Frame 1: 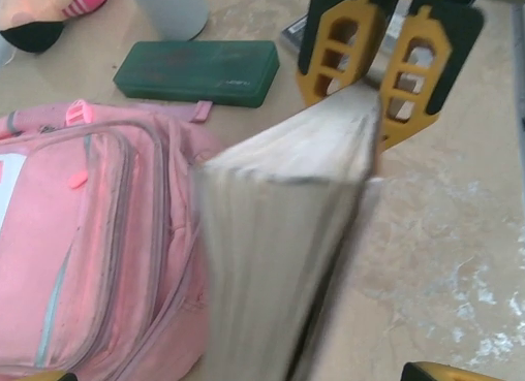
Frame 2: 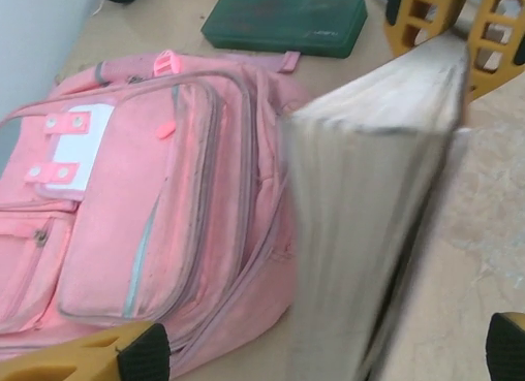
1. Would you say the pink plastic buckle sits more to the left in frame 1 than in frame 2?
yes
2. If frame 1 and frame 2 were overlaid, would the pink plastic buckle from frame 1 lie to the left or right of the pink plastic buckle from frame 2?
left
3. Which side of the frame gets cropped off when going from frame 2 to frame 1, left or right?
left
